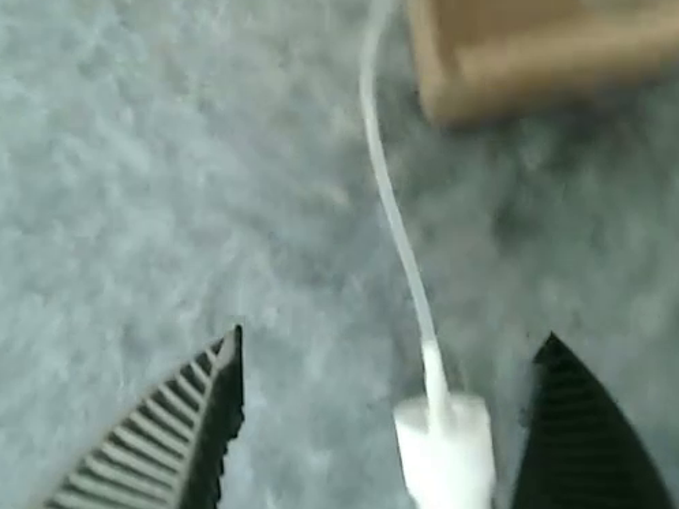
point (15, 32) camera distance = 176 mm
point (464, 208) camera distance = 170 mm
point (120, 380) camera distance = 179 mm
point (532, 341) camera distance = 168 mm
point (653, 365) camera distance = 165 mm
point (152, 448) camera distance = 96 mm
